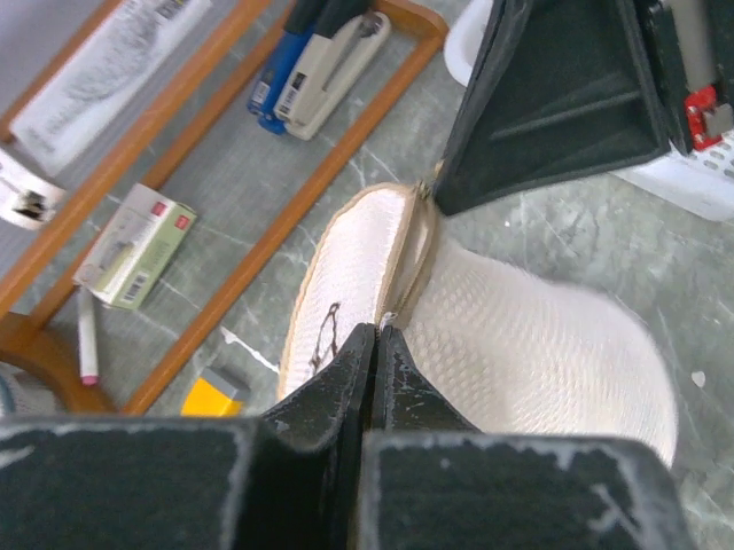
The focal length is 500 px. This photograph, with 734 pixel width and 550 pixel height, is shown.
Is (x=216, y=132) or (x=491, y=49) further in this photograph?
(x=216, y=132)

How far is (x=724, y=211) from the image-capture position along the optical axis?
1.064 feet

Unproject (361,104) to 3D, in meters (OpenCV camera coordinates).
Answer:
(-0.004, -0.171, 0.498)

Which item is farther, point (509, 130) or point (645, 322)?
point (645, 322)

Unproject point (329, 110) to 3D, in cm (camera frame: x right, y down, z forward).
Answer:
(-3.6, -16.2, 49.2)

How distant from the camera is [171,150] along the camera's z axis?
545 millimetres

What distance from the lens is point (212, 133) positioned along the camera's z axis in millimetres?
551

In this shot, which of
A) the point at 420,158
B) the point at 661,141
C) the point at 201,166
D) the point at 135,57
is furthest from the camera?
the point at 201,166

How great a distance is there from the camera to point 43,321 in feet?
1.72

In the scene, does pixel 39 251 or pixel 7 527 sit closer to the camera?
pixel 7 527

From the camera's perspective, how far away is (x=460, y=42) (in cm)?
35.4

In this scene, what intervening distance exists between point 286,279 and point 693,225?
1.128ft

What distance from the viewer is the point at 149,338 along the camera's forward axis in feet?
1.64

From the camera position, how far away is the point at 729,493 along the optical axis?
0.987ft

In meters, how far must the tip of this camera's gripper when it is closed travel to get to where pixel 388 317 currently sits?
0.02

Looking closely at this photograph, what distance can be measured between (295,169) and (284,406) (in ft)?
1.44

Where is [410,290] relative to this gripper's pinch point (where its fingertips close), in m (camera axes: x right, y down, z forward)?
(0.010, -0.013, 0.022)

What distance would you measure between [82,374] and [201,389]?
0.13 m

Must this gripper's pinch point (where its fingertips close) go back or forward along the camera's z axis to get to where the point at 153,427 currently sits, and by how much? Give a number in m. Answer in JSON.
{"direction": "back", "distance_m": 0.114}

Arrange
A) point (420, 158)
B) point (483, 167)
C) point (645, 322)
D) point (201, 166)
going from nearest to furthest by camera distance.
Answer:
point (483, 167), point (645, 322), point (420, 158), point (201, 166)

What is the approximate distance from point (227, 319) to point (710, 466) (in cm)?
40.5

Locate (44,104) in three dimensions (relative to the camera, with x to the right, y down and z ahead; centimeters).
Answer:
(-25.3, -13.4, 40.5)

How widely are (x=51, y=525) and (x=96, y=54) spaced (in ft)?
1.50

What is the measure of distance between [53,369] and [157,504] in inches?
20.76

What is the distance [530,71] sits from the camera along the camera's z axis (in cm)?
15.0

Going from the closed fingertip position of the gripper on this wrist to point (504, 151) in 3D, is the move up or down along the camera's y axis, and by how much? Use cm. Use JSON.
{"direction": "up", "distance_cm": 6.1}

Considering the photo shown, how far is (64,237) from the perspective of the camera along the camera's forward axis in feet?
1.17
